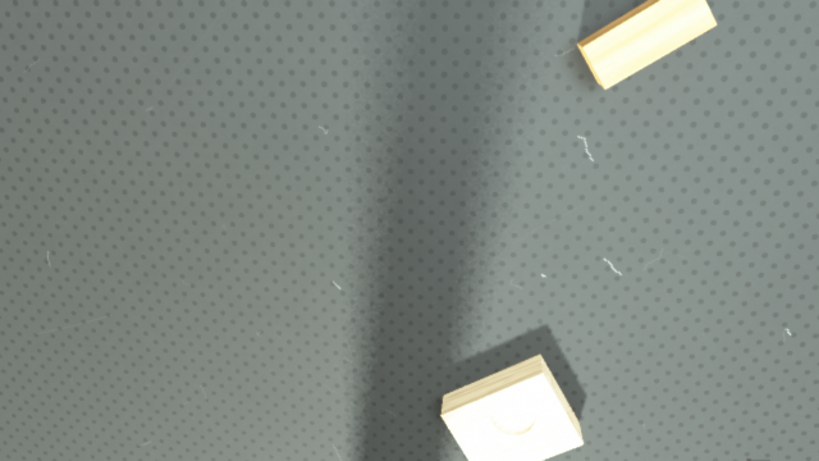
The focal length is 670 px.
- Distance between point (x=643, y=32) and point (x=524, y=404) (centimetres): 21.2 cm
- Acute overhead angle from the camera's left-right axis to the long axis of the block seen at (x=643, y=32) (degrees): 32°
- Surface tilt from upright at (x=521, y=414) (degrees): 90°
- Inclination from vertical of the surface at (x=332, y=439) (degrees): 90°
